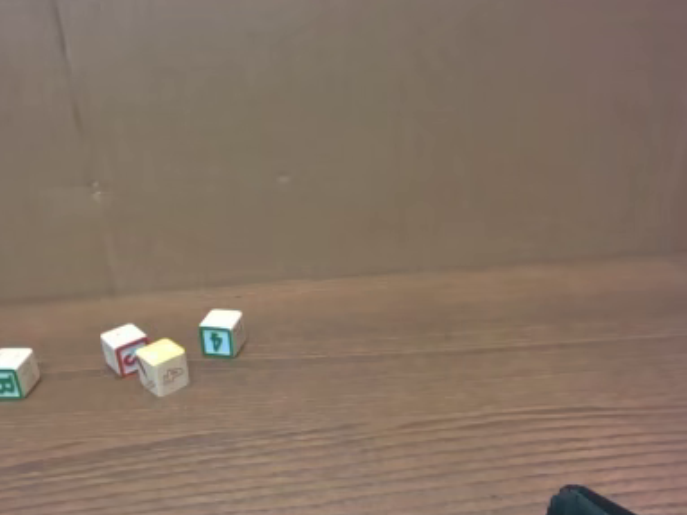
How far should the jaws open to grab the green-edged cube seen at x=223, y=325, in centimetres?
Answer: I'd estimate 4.0 centimetres.
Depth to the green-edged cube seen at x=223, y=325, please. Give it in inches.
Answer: Somewhere near 19.3 inches.
